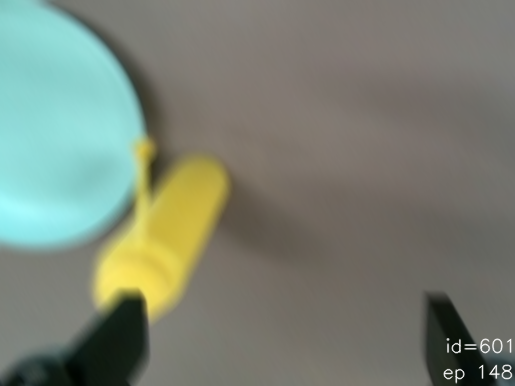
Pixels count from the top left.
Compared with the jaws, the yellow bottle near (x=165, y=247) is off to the left.
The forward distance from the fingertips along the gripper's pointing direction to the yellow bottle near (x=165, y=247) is 4.2 inches.
